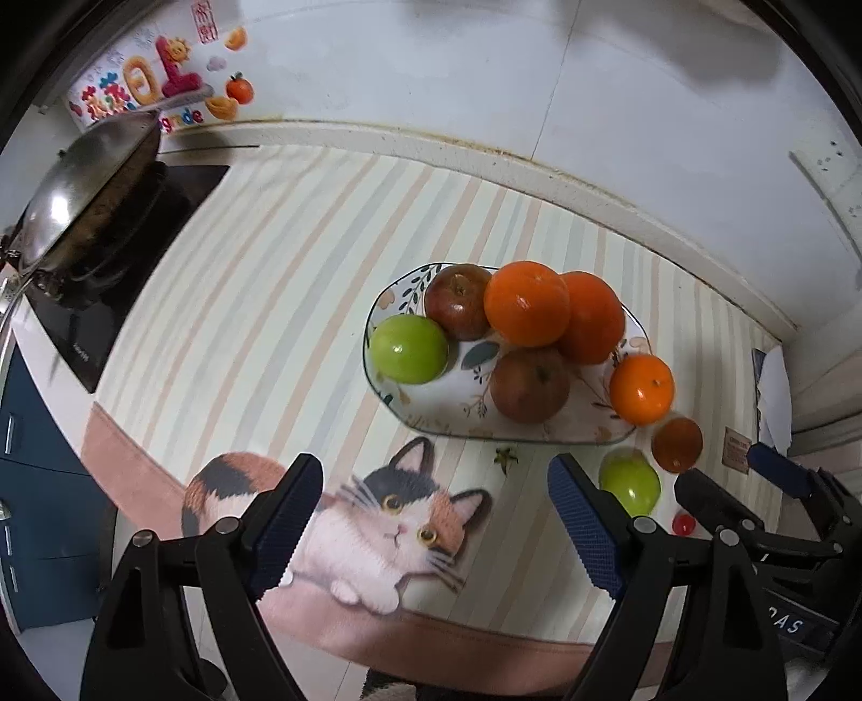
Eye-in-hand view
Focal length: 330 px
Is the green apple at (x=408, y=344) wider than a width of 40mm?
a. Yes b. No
a.
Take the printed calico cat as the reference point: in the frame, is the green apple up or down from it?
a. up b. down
a.
